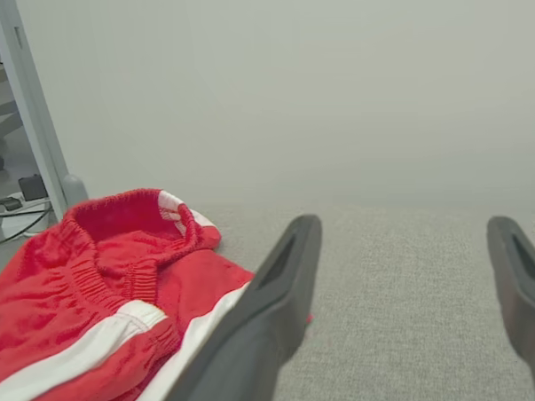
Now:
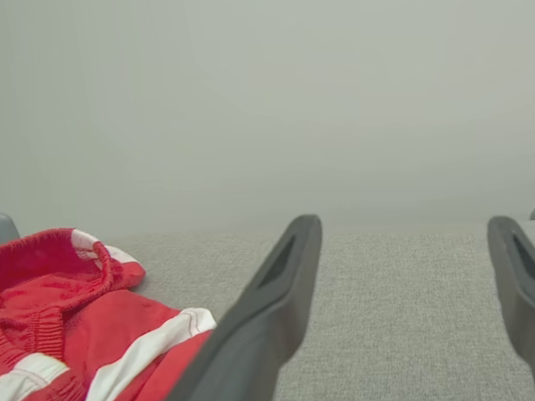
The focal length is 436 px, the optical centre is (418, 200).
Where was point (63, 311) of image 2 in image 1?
[157, 264]
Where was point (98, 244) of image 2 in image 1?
[183, 206]
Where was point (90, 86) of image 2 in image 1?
[164, 59]
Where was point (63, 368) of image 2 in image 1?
[162, 315]
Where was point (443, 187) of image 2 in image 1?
[497, 179]
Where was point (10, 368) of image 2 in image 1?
[113, 312]
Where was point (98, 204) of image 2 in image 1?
[164, 173]
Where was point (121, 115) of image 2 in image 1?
[191, 89]
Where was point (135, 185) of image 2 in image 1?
[199, 157]
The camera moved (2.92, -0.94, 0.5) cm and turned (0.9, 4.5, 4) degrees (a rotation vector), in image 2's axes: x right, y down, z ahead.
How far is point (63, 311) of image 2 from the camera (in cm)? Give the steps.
Same point in image 1: (157, 264)
Lens distortion: too large to triangulate
Depth ≈ 25.5 cm
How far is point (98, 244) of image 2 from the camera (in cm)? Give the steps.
Same point in image 1: (183, 206)
Lens distortion: too large to triangulate
Depth ≈ 32.3 cm
